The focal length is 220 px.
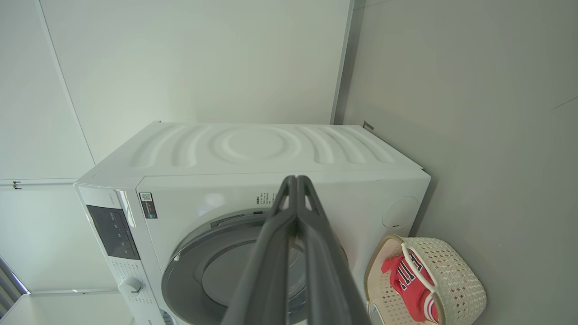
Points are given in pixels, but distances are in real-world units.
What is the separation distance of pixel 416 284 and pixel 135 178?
0.672m

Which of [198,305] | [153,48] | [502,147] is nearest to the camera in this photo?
[502,147]

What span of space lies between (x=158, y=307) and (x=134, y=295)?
75 millimetres

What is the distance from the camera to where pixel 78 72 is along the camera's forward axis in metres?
0.822

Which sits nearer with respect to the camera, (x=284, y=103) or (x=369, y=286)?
(x=369, y=286)

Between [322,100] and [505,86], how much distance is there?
2.326 ft

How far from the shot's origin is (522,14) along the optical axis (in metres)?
0.359

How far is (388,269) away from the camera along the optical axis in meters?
0.581

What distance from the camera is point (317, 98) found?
103.0 centimetres

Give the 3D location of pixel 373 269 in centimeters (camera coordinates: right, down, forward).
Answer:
(23.7, 24.8, 61.0)

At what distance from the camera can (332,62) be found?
0.960m

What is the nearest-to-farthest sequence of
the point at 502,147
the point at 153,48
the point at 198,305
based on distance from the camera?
the point at 502,147, the point at 198,305, the point at 153,48

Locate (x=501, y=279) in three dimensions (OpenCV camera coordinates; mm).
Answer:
(417, 194, 412)

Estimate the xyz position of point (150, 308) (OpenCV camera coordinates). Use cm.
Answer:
(-40.9, 38.1, 64.5)

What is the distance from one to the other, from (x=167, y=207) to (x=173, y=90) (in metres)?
0.647

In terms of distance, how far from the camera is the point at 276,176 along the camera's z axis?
0.522 m

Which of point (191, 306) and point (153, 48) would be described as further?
point (153, 48)

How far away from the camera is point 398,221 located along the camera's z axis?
1.886 ft

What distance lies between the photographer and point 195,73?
90.3cm

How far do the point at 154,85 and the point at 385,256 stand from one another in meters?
1.044

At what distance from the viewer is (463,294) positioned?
1.383 feet

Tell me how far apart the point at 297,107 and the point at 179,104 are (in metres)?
0.523

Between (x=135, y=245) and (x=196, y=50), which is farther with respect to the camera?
(x=196, y=50)
